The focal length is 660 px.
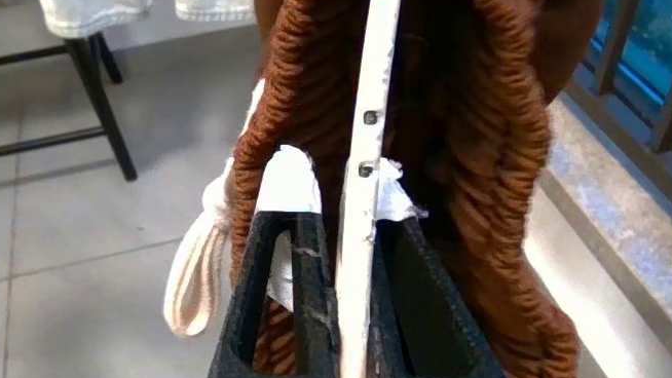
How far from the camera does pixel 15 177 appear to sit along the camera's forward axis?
4.462 feet

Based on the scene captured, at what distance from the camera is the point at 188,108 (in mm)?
1526

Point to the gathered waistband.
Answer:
(507, 30)

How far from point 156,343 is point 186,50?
892 mm

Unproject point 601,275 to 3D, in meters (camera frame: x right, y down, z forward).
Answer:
(0.340, 0.113, 0.887)

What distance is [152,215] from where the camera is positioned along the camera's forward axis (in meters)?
1.277

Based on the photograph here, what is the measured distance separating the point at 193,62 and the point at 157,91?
0.145 m

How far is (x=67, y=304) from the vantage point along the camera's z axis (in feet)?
3.673

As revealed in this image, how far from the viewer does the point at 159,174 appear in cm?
136.1

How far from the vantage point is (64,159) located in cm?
139.8

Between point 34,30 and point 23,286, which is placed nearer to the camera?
point 23,286

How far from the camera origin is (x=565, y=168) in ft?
3.133

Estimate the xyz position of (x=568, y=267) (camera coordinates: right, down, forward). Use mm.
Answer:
(329, 113, 976)

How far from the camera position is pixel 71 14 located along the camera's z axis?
954 mm

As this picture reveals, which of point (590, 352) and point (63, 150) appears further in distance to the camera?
point (63, 150)

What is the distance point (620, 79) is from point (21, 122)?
125.5 cm

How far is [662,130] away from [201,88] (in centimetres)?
103.9
